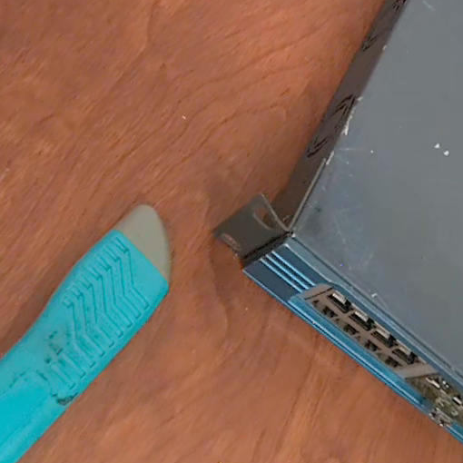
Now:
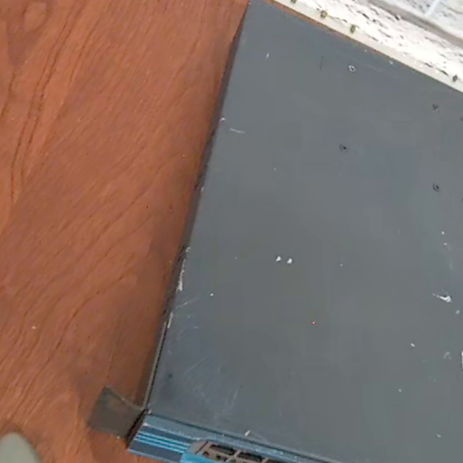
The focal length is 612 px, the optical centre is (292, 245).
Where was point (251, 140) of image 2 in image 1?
[437, 21]
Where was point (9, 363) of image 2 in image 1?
[155, 141]
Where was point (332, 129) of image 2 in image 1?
out of view
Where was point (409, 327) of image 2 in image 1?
out of view
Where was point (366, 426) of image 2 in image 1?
out of view
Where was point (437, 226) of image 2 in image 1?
out of view
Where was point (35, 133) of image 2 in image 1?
out of view
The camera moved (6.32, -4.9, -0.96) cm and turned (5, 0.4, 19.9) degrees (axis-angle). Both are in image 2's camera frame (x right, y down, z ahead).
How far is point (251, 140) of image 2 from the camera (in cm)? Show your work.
In image 1: (437, 21)
Lens distortion: small, but non-square pixels can throw off triangulation
Estimated depth ≈ 36.0 cm
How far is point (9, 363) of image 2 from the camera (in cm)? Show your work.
In image 1: (155, 141)
Lens distortion: small, but non-square pixels can throw off triangulation
Estimated depth ≈ 29.4 cm
